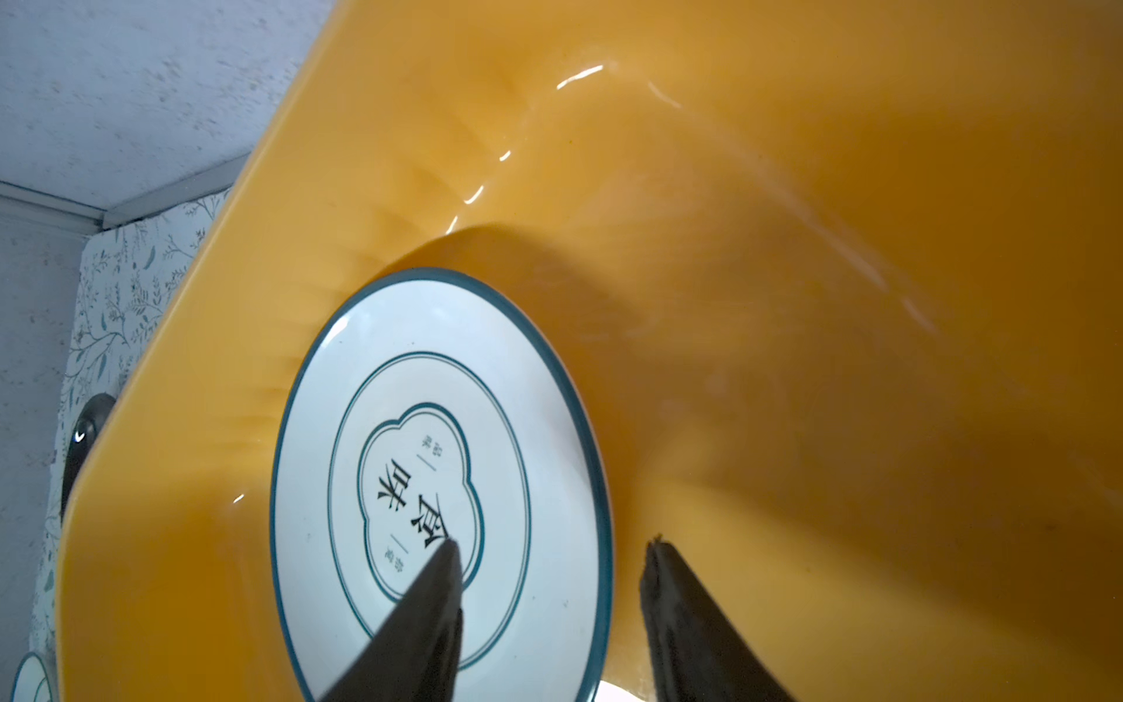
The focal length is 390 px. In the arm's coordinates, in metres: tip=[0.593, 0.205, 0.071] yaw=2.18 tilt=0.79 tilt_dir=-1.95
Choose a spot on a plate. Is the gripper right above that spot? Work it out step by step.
Plate: at (438, 442)
Going straight down, the gripper lands at: (587, 542)
Offset right in the image ≈ -0.067 m
Offset up in the image ≈ 0.023 m
Image right, in the arm's axes = (cos(yaw), sin(yaw)) = (cos(2.18), sin(2.18)) = (-0.572, 0.820)
Image up, in the arm's axes = (-sin(yaw), cos(yaw)) = (-0.820, -0.572)
Move = offset right × image right + offset up × image up = -0.067 × (-0.572, 0.820) + 0.023 × (-0.820, -0.572) = (0.019, -0.068) m
New position = tip + move = (0.593, 0.205) + (0.019, -0.068) = (0.612, 0.137) m
Length of the move = √(0.019² + (-0.068)²) = 0.071 m
Lined up (within 0.02 m)? 0.071 ≥ 0.02, so no
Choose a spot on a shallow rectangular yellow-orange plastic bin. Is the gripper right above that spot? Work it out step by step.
Shallow rectangular yellow-orange plastic bin: at (793, 225)
Going straight down, the gripper lands at: (587, 542)
Offset right in the image ≈ 0.058 m
Offset up in the image ≈ 0.081 m
Image right, in the arm's axes = (cos(yaw), sin(yaw)) = (cos(2.18), sin(2.18)) = (-0.572, 0.820)
Image up, in the arm's axes = (-sin(yaw), cos(yaw)) = (-0.820, -0.572)
Move = offset right × image right + offset up × image up = 0.058 × (-0.572, 0.820) + 0.081 × (-0.820, -0.572) = (-0.100, 0.001) m
New position = tip + move = (0.593, 0.205) + (-0.100, 0.001) = (0.493, 0.206) m
Length of the move = √((-0.100)² + 0.001²) = 0.100 m
Lined up (within 0.02 m)? 0.100 ≥ 0.02, so no
